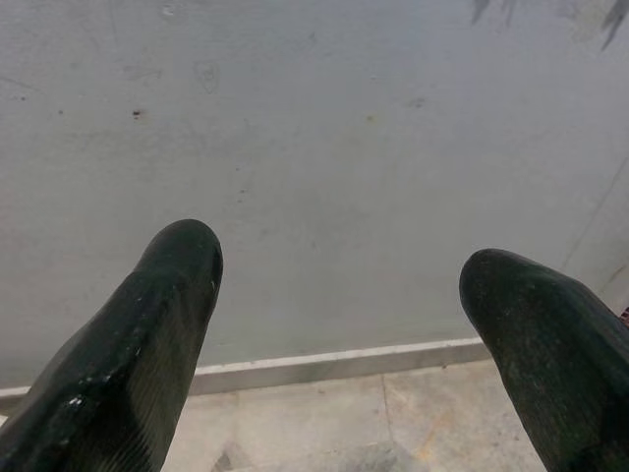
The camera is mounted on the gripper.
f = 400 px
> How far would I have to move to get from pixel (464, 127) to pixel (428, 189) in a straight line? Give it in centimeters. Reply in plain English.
The actual distance between pixel (464, 127) and pixel (428, 189) is close to 11.7 cm.
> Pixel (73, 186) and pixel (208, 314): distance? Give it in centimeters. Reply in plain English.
Straight-line distance, pixel (73, 186) to pixel (208, 314): 56.7 cm.
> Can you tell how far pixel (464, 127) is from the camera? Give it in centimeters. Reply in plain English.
Measured from the camera, pixel (464, 127) is 63.1 cm away.
